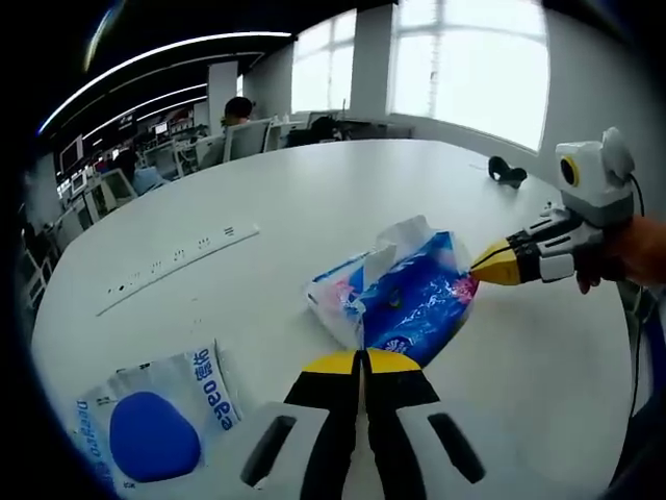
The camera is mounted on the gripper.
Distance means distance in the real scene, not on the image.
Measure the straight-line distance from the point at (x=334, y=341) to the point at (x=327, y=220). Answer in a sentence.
A straight line from the point at (x=334, y=341) to the point at (x=327, y=220) would be 19.4 centimeters long.
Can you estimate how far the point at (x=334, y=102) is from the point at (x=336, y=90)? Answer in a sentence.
The point at (x=336, y=90) and the point at (x=334, y=102) sit about 21.2 centimeters from each other.
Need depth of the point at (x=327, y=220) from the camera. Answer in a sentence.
Looking through the camera, the point at (x=327, y=220) is about 31.5 centimeters away.
